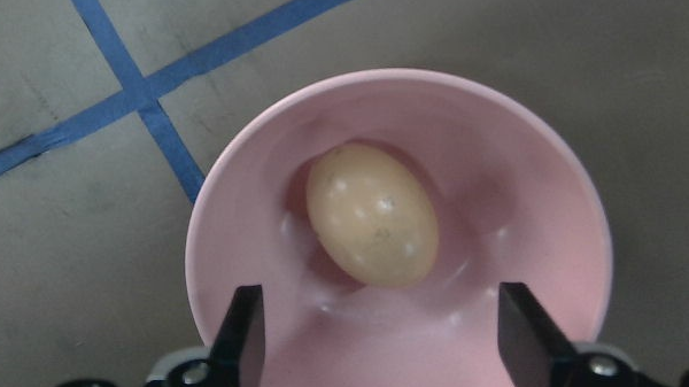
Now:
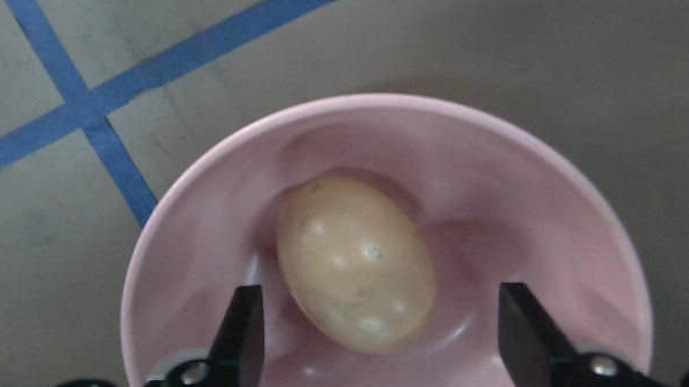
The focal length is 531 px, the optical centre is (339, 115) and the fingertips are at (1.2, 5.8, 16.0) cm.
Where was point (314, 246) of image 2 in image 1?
[338, 199]
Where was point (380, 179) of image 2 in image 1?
[392, 147]
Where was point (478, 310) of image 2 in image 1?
[475, 257]
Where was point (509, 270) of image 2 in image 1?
[500, 224]
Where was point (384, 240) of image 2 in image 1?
[396, 193]
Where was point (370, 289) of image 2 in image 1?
[385, 231]
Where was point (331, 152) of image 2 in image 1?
[350, 123]
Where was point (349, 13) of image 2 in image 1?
[363, 9]
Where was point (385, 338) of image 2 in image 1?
[397, 273]
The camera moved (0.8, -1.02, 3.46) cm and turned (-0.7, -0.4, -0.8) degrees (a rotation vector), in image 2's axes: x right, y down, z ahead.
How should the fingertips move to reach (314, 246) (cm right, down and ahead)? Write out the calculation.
Match in image 1: (338, 199)
Lens distortion: small
With the camera's turn undone = (338, 199) rotated by (0.7, 0.4, 0.8) degrees = (341, 192)
Parallax in y = 192 - 246 = -54 px
Pixels from centre = 192 - 115 = 77 px
Depth = (focal length * move down - pixels from centre * move ahead) / parallax = (531 * (-1.02) - 77 * 3.46) / (-54) = (-541.62 - 266.42) / (-54) = -808.04 / (-54) = 15.0 cm
Right of the camera = (x - centre x) * depth / focal length = (314 - 339) * 15.0 / 531 = -0.7 cm
Down from the camera = (y - centre y) * depth / focal length = (246 - 115) * 15.0 / 531 = 3.7 cm
From the fingertips = (right, down, depth) - fingertips = (-0.7, 3.7, 15.0) - (1.2, 5.8, 16.0) = (-1.9, -2.1, -1.0) cm
Between the fingers? no
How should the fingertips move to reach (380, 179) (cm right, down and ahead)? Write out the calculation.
Match in image 1: (392, 147)
Lens distortion: small
With the camera's turn undone = (392, 147) rotated by (0.7, 0.4, 0.8) degrees = (395, 141)
Parallax in y = 141 - 179 = -38 px
Pixels from centre = 141 - 115 = 26 px
Depth = (focal length * move down - pixels from centre * move ahead) / parallax = (531 * (-1.02) - 26 * 3.46) / (-38) = (-541.62 - 89.96) / (-38) = -631.58 / (-38) = 16.6 cm
Right of the camera = (x - centre x) * depth / focal length = (380 - 339) * 16.6 / 531 = 1.3 cm
Down from the camera = (y - centre y) * depth / focal length = (179 - 115) * 16.6 / 531 = 2.0 cm
From the fingertips = (right, down, depth) - fingertips = (1.3, 2.0, 16.6) - (1.2, 5.8, 16.0) = (0.1, -3.8, 0.6) cm
Between the fingers? no
